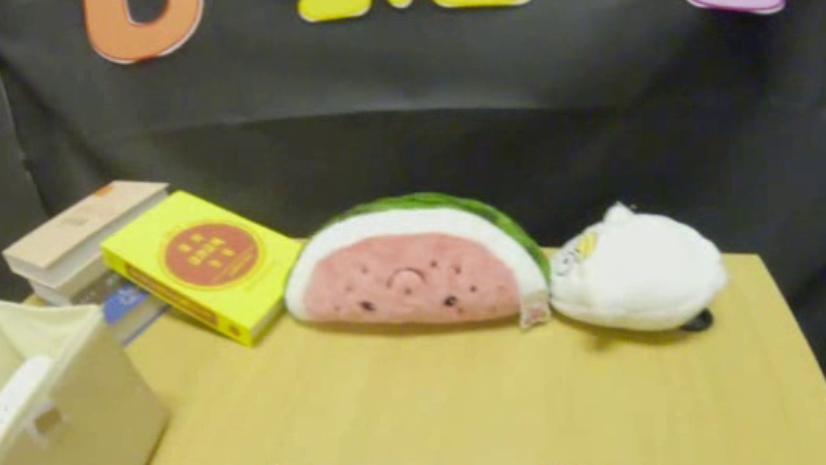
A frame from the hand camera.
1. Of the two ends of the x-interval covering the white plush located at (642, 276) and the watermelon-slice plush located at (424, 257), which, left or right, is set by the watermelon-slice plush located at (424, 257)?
left
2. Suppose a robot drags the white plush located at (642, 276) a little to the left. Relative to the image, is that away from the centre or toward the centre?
toward the centre
